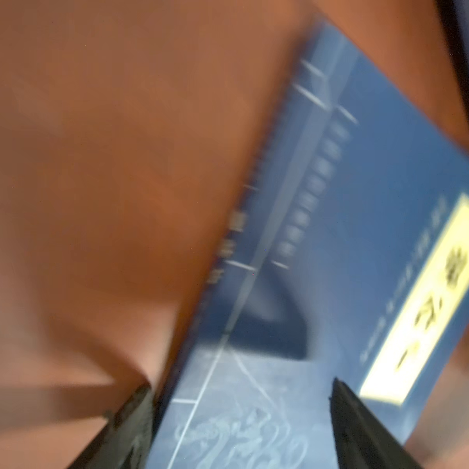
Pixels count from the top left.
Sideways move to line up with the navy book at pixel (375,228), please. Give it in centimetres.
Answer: 5.1 right
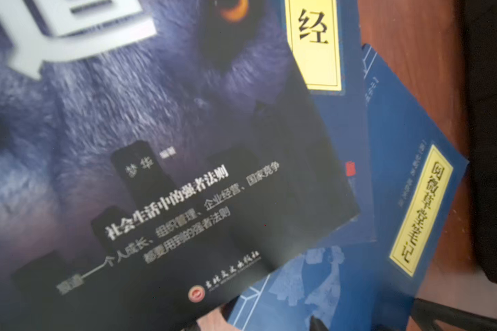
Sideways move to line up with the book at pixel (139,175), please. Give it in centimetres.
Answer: 4.9 left
